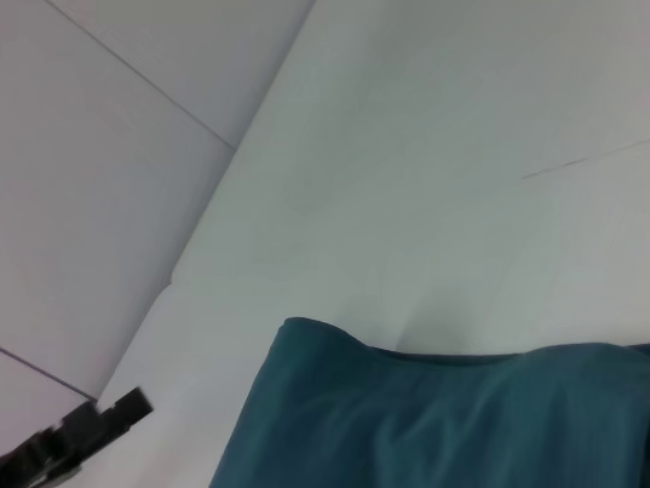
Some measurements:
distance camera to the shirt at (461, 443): 15 inches.
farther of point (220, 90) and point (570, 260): Point (220, 90).
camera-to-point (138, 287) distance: 38 inches.
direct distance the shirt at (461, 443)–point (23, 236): 27 inches.
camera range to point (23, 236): 35 inches.
